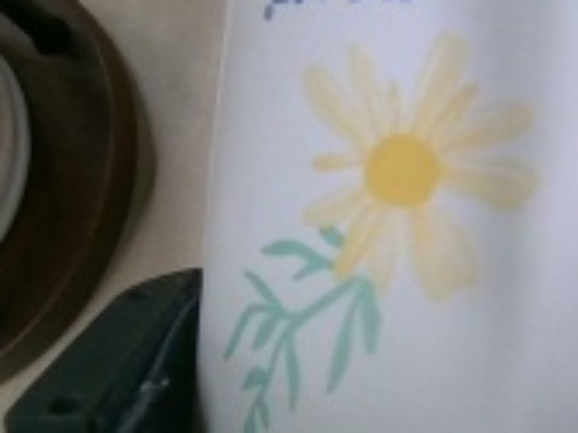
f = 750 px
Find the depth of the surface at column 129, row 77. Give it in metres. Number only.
0.180
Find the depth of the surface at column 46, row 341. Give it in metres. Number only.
0.163
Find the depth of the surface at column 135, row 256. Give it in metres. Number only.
0.167
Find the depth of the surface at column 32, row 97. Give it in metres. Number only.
0.170
